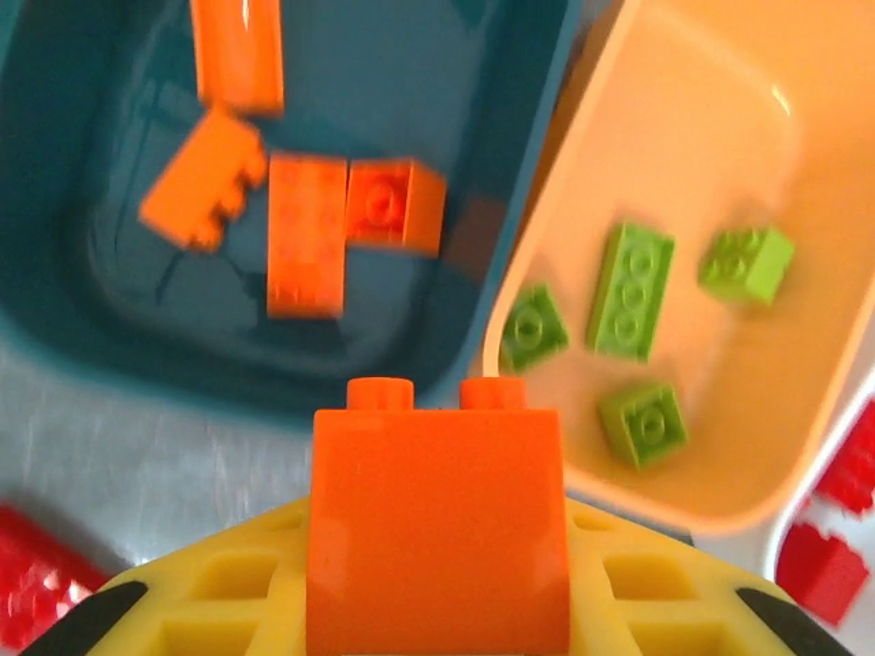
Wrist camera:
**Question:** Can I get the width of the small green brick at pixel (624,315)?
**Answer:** About 34 millimeters.

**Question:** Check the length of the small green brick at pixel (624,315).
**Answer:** About 64 millimeters.

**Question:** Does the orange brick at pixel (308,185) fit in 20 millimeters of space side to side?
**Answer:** No.

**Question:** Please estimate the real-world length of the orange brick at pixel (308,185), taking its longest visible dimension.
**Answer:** About 66 millimeters.

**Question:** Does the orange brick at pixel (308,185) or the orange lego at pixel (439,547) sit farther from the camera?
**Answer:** The orange brick.

